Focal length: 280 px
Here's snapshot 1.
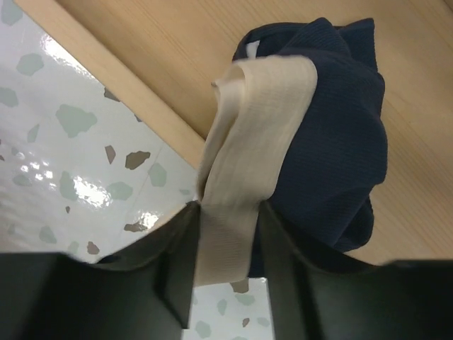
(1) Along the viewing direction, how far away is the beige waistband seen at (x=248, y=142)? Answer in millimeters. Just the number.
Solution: 129
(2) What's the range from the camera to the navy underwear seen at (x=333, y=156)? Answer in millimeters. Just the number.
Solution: 141
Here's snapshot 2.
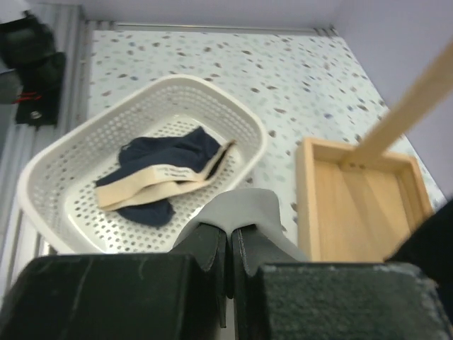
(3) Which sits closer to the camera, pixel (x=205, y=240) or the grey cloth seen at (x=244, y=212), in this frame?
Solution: pixel (x=205, y=240)
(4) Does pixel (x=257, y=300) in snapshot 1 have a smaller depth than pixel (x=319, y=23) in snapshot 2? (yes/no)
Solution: yes
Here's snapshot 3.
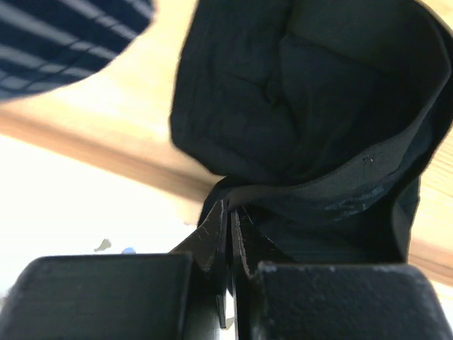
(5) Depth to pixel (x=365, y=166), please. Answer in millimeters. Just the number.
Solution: 161
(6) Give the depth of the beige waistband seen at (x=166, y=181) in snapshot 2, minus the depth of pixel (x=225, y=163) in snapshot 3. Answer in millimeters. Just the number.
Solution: 219
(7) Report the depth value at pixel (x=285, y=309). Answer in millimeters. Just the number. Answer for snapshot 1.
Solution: 77
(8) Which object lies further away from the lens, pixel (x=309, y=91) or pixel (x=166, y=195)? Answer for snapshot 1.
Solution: pixel (x=166, y=195)
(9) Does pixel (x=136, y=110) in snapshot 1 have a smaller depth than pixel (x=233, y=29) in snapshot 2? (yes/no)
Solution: yes
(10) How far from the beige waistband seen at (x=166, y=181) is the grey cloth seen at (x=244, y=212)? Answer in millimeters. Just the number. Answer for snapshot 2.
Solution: 331
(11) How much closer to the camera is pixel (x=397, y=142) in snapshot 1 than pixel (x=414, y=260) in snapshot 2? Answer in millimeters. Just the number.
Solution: 42
